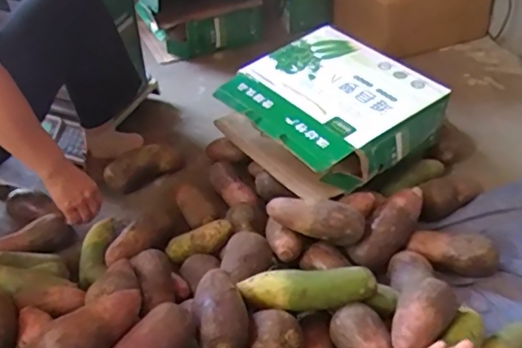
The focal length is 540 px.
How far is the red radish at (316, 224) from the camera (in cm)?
97.3
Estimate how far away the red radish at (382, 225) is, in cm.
99.5
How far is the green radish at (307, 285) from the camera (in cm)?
84.2
